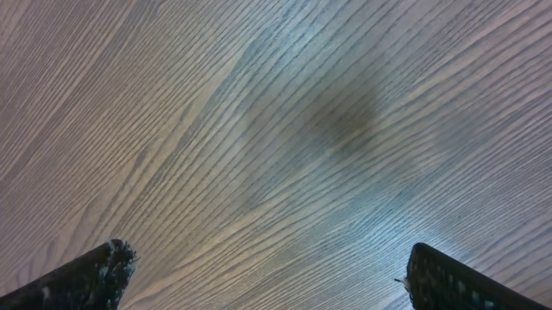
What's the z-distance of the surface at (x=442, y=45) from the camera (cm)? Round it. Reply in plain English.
The depth is 23 centimeters.
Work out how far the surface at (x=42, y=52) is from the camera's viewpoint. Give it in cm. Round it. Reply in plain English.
The surface at (x=42, y=52) sits about 28 centimeters away.
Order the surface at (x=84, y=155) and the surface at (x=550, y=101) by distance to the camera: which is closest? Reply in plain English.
The surface at (x=550, y=101) is nearer the lens.
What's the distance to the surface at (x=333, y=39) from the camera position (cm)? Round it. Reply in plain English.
Close to 24 centimeters.
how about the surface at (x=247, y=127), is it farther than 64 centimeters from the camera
No.
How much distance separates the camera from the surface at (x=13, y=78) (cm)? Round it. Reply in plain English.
Estimated at 30 centimeters.
